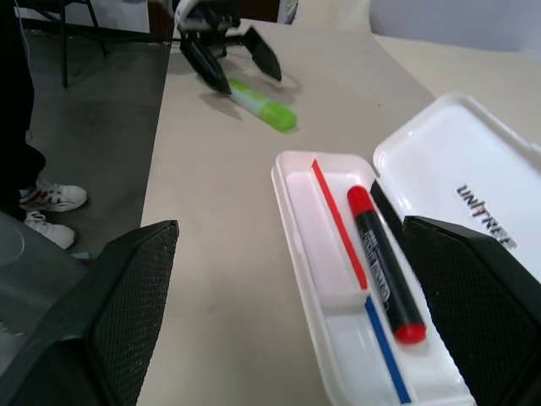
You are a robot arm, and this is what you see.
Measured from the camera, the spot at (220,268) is 22.7 centimeters away.
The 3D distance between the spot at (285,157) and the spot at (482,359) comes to 23.4 centimeters.
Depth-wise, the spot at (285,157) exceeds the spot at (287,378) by 11.0 centimeters.
